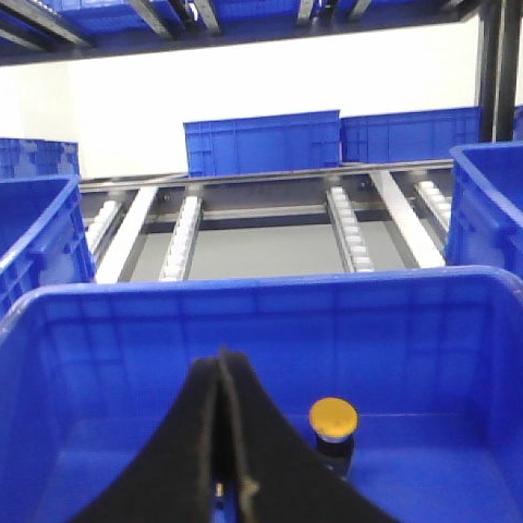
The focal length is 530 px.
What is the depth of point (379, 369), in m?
0.494
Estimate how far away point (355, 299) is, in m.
0.460
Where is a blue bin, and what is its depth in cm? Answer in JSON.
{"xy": [0, 239], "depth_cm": 83.4}
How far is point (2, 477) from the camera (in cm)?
41.3
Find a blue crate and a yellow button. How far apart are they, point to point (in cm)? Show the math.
Blue crate: pixel (289, 142), depth ≈ 139.9 cm
Yellow button: pixel (332, 414), depth ≈ 43.1 cm
Offset in the image plane ≈ 42.6 cm
Depth offset = 139.9 - 43.1 = 96.8 cm
Distance = sqrt(offset in the image plane^2 + depth offset^2) = sqrt(42.6^2 + 96.8^2) = 105.8 cm
